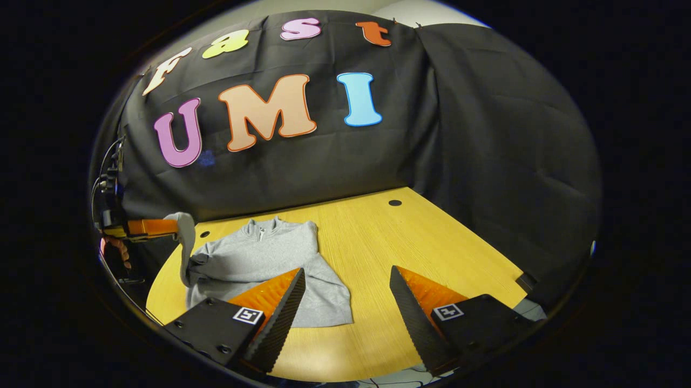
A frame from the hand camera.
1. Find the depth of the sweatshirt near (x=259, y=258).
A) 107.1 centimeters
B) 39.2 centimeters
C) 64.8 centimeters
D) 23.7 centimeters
B
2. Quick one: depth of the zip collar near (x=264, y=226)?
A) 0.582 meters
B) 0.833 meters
A
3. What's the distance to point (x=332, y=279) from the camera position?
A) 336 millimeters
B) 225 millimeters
A
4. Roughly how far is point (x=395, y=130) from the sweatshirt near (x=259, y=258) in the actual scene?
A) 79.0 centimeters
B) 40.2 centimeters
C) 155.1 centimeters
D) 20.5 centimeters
A
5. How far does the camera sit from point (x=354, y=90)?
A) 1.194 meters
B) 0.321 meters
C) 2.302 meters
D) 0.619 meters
D
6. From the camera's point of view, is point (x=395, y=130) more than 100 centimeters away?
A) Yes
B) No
B
